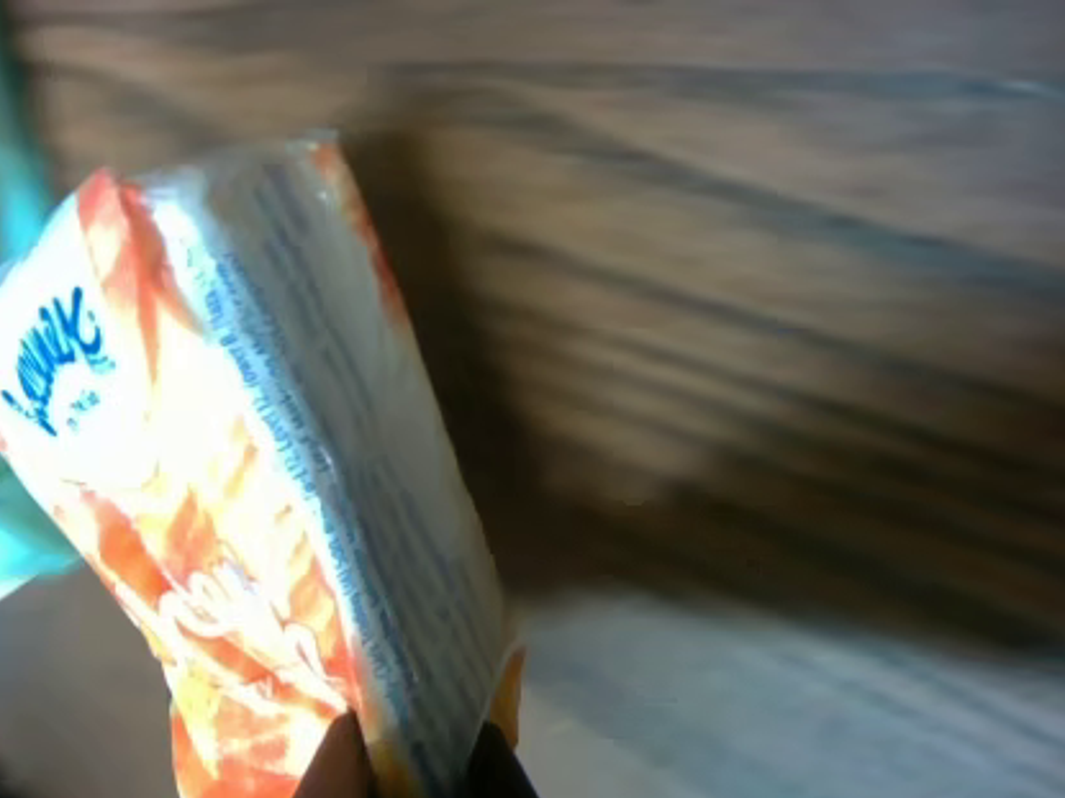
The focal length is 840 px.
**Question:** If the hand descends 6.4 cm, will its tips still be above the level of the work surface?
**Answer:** Nope.

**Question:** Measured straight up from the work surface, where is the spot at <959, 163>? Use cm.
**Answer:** It's 0.0 cm up.

